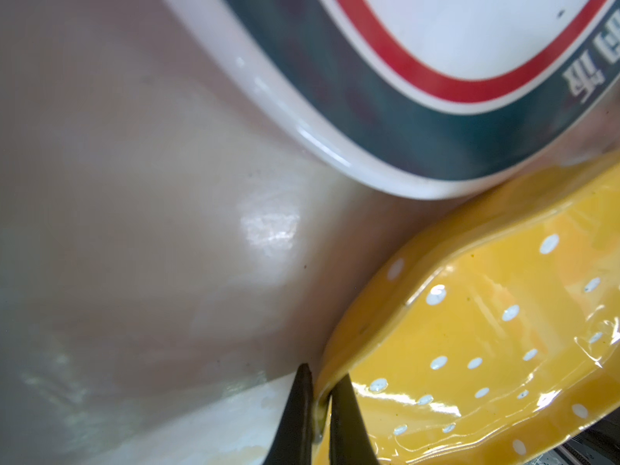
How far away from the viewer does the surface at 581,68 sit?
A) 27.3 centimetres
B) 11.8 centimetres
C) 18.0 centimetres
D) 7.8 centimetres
D)

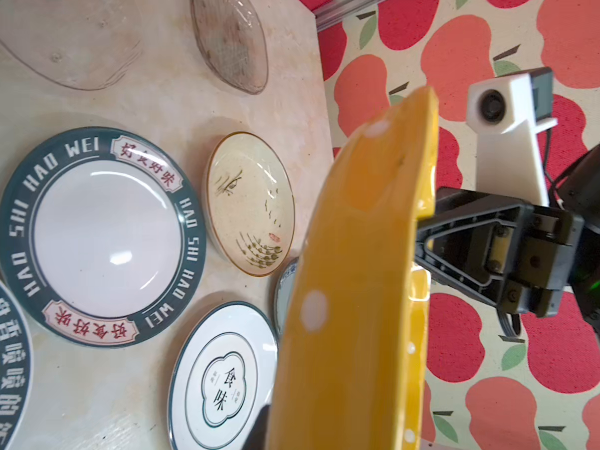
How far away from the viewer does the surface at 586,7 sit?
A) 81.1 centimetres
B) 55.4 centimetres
B)

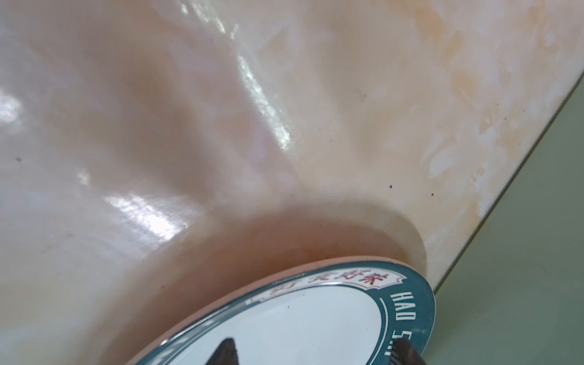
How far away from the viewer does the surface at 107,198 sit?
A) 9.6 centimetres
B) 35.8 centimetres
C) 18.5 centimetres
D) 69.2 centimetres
A)

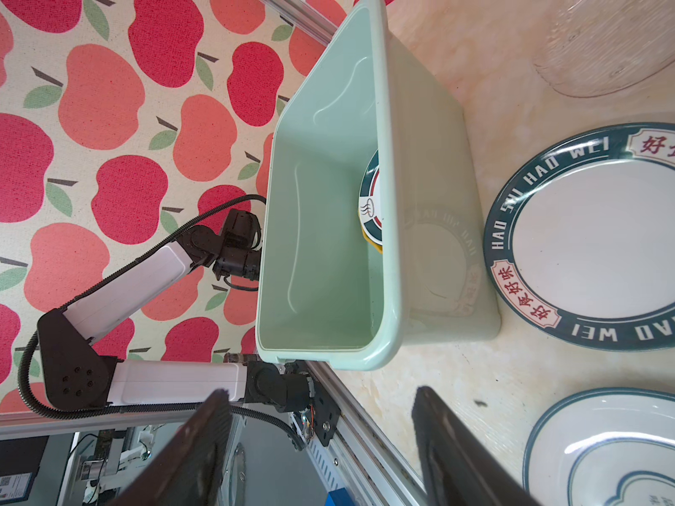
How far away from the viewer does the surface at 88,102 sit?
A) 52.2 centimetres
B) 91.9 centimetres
A)

